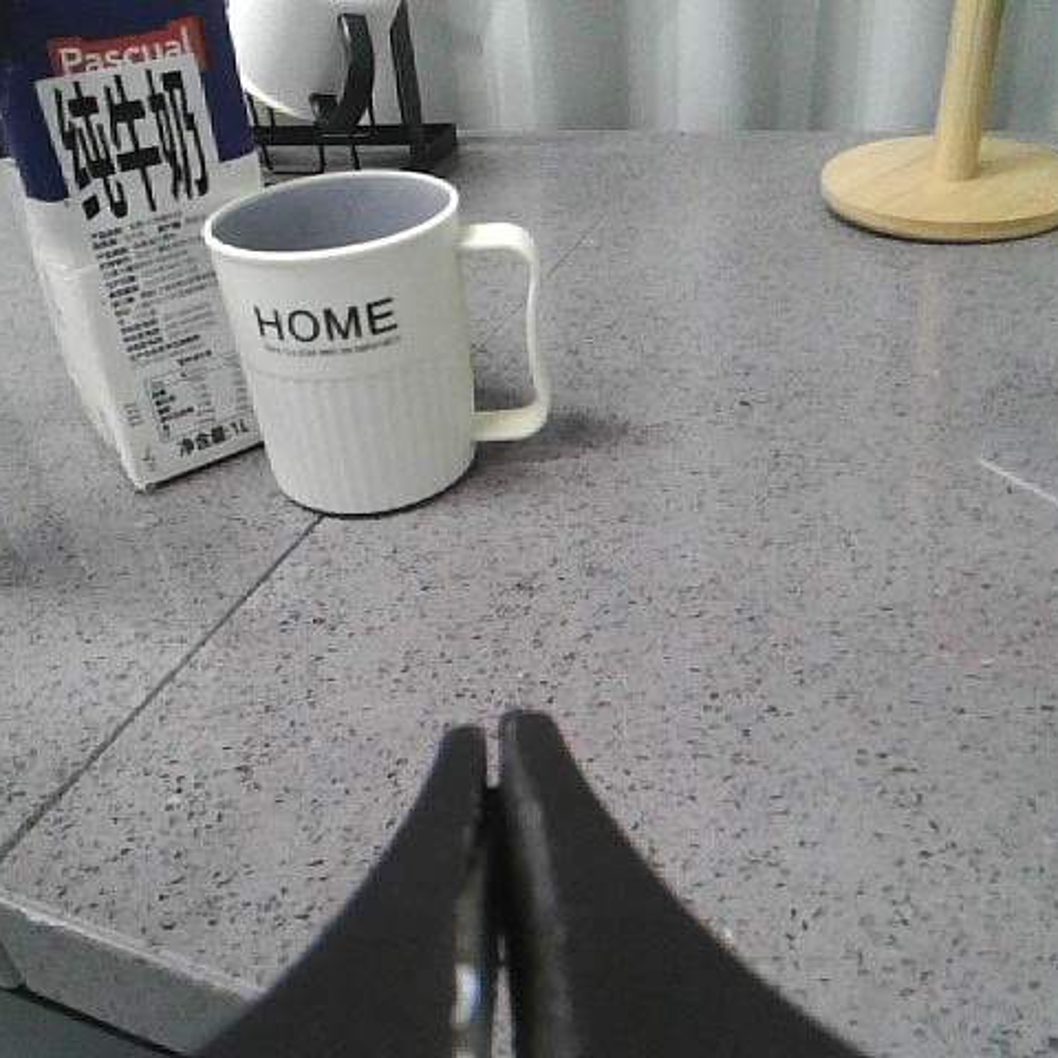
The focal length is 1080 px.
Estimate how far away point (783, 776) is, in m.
0.26
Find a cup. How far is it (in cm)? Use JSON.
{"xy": [358, 340], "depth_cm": 33.7}
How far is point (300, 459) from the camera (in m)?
0.37
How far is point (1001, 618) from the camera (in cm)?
30.2
